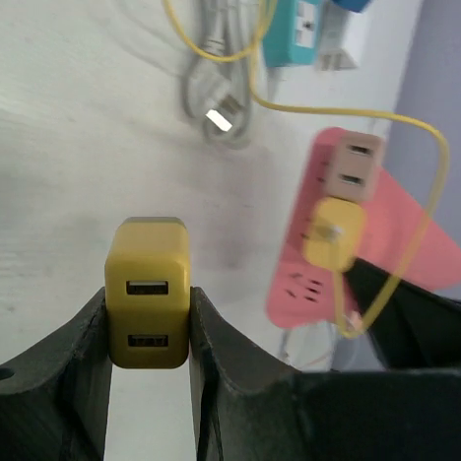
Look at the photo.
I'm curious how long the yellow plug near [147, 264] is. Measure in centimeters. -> 5.1 cm
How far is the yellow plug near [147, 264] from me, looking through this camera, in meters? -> 0.113 m
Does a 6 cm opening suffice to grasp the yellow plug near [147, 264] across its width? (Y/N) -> Y
